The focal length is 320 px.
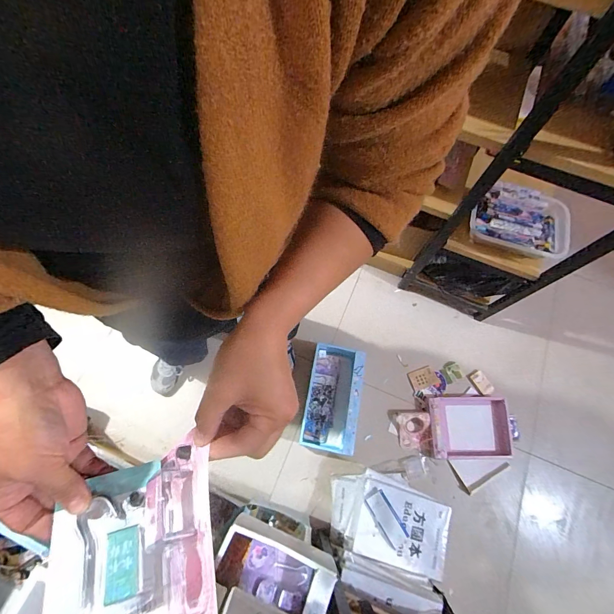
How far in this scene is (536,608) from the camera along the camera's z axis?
0.95m

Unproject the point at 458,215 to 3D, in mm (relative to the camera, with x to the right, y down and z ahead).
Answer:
(413, -250, 888)

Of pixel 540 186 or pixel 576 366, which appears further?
pixel 576 366

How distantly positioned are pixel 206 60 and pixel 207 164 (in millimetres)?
46

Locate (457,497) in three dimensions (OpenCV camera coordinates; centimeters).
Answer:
(48.9, 61.8, 105.4)

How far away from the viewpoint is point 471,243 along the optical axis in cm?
93.7

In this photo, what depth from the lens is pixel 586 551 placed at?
3.351 feet

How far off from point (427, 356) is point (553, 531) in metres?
0.66

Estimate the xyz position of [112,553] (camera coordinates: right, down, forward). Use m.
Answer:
(-0.141, 0.179, 0.236)

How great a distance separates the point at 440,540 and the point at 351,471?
0.30 m

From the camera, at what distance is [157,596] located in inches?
9.51

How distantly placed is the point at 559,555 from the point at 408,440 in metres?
0.56

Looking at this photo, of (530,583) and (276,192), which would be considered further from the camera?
(530,583)

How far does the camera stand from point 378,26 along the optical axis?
0.496 ft

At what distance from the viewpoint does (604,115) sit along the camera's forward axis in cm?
65.5

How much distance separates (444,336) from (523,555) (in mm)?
713

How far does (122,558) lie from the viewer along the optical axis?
0.771ft

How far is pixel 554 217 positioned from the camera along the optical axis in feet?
3.00

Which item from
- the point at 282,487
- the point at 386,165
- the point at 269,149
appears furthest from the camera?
the point at 282,487

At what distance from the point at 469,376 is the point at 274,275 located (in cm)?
110.6

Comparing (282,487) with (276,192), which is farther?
(282,487)

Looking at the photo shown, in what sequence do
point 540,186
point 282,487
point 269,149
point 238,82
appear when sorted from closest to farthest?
point 238,82 → point 269,149 → point 540,186 → point 282,487

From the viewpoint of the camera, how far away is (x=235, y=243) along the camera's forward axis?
0.22 m
